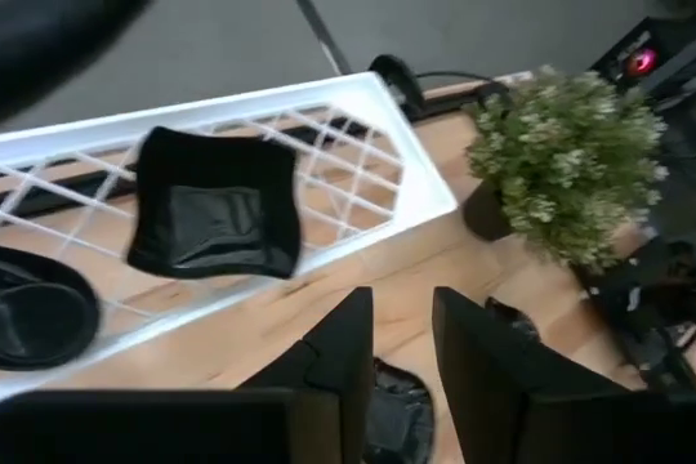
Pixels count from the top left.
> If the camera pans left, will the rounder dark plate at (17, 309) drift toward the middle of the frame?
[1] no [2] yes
[2] yes
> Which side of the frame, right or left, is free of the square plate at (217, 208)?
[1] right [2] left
[1] right
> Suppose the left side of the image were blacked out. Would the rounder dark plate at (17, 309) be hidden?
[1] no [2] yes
[2] yes
